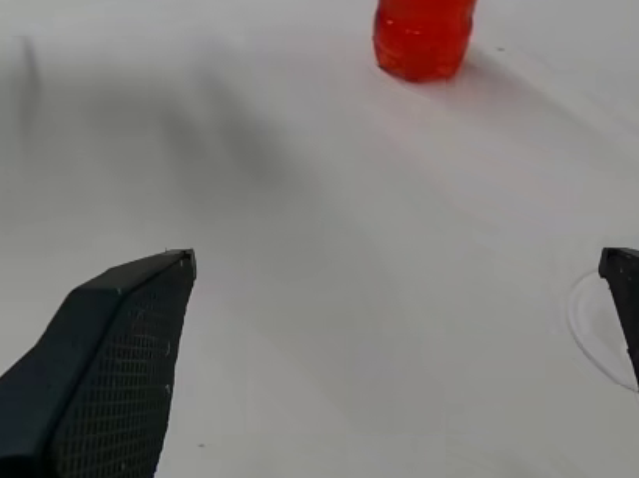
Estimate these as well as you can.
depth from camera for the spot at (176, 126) 326 mm.
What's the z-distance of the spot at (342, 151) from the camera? 316 mm.
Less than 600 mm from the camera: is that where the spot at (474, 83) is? Yep.
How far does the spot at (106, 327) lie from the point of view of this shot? 71 mm.
